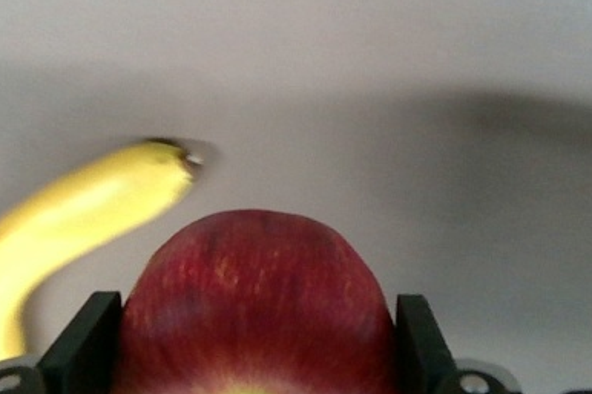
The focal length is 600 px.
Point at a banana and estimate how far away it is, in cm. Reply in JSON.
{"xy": [52, 242], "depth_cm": 28.8}
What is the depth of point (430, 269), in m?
0.350
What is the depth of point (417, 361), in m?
0.124
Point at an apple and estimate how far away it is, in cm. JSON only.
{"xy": [253, 342], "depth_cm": 12.0}
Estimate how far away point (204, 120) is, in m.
0.311
